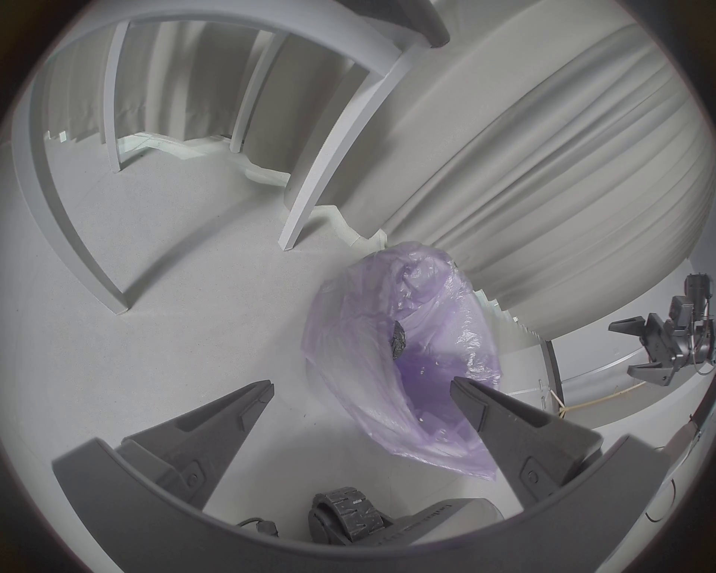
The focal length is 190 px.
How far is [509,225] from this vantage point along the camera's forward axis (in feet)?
1.730

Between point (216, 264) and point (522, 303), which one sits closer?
point (216, 264)

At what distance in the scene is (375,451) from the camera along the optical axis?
319 mm

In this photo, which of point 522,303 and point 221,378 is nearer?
point 221,378

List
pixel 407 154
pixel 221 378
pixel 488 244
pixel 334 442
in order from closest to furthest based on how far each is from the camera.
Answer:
pixel 221 378 → pixel 334 442 → pixel 407 154 → pixel 488 244

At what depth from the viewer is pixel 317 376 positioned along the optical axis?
1.068 ft

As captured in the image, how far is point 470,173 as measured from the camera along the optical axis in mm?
355

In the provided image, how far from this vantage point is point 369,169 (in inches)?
16.46

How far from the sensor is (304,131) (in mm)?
380

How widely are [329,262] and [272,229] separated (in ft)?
0.503

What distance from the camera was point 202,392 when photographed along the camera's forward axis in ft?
0.702

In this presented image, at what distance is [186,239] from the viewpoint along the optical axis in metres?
0.284

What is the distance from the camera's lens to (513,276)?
28.25 inches

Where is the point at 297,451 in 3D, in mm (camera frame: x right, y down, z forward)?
(-99, 268, 248)

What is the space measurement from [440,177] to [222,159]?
0.581 m

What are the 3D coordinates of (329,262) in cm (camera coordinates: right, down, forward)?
(-6.8, -6.0, 46.3)

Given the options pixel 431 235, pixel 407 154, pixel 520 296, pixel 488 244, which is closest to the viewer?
pixel 407 154

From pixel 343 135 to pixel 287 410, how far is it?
41.3cm

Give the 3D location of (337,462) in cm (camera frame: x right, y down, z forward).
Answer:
(-3.7, 31.5, 27.2)

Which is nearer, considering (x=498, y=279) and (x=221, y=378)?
(x=221, y=378)

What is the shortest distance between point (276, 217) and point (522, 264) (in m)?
0.892

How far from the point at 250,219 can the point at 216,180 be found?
0.500ft

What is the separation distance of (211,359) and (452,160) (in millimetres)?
631
